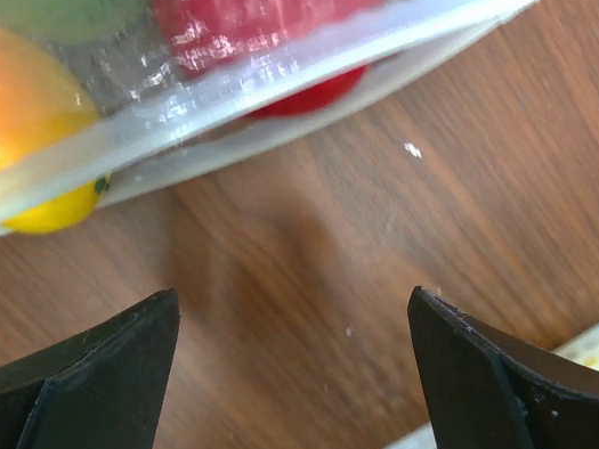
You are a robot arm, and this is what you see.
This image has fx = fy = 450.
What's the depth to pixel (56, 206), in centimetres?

I'd say 14.6 cm.

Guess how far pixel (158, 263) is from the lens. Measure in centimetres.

Estimated at 19.6 cm.

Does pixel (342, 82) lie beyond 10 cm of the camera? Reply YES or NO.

YES

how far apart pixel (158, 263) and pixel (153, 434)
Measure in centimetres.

Around 8.9 cm.

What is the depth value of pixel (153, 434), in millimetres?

Around 120 mm.

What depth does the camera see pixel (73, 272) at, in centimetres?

About 19.3 cm.

